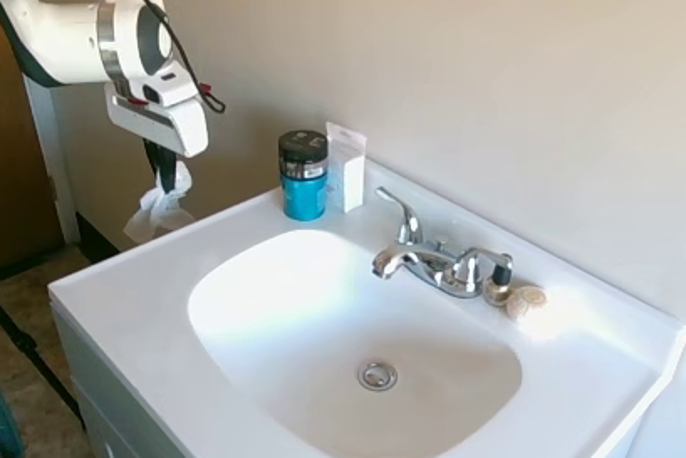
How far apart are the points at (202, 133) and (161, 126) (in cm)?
6.1
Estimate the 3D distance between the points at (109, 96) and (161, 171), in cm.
13.6
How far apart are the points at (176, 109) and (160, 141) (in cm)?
8.1
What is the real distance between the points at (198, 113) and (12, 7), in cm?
28.1
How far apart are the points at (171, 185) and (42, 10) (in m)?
0.33
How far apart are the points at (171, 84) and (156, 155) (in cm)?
14.3
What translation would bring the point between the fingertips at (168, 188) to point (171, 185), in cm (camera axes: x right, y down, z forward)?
0.8, -0.5, -1.1
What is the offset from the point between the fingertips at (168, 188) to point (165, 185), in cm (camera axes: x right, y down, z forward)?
0.1, -0.4, -2.1
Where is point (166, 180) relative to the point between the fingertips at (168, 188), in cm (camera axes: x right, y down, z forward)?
0.5, -1.1, -2.6
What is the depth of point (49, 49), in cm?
77.7
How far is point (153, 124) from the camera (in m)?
0.96
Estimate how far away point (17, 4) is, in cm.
68.8
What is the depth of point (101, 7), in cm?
79.2
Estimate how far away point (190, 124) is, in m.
0.92
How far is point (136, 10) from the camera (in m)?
0.79
